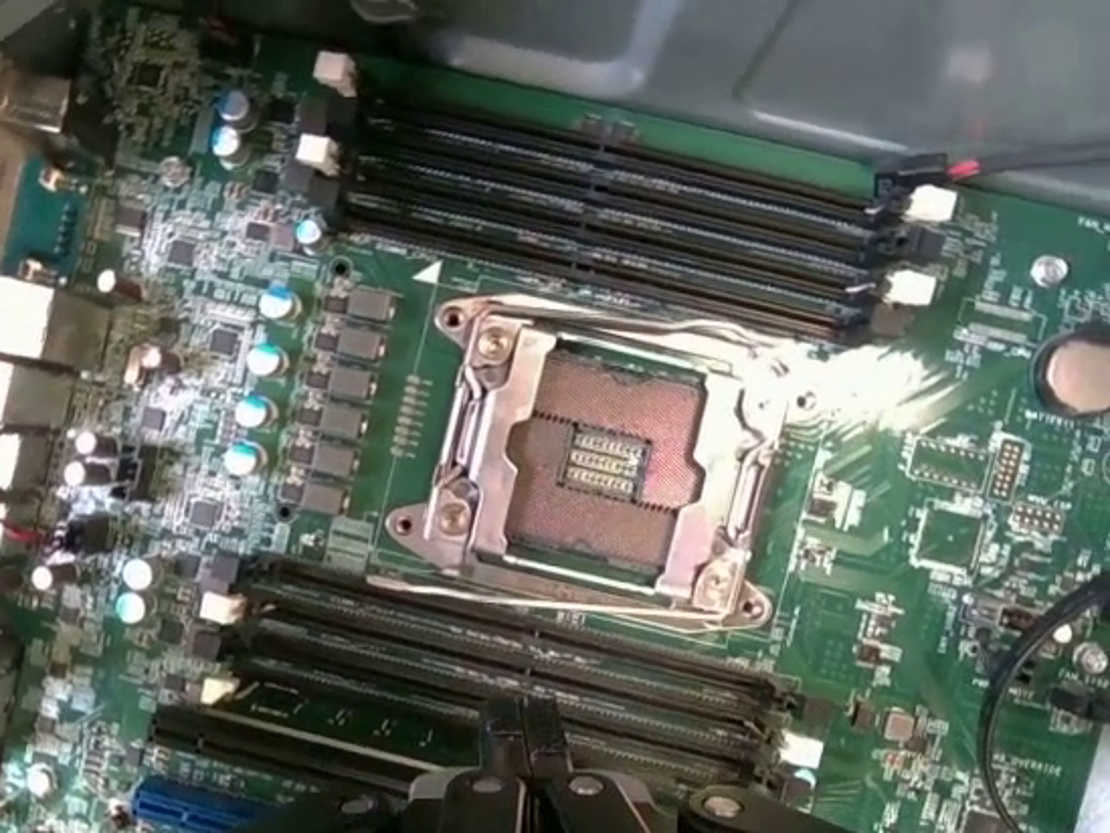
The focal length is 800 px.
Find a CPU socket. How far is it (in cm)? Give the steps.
Location: (609, 445)
Edges: (443, 442), (764, 482)
Apparent size = sqrt((764 - 443)^2 + (482 - 442)^2) = 323 px
Physical size ≈ 8.2 cm
Depth = focal length * physical size / apparent size = 800 * 8.2 / 323 = 20.3 cm
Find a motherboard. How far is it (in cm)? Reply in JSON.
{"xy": [443, 425], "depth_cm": 21.0}
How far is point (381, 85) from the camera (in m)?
0.204
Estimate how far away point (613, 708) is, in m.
0.208
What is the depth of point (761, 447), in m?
0.201
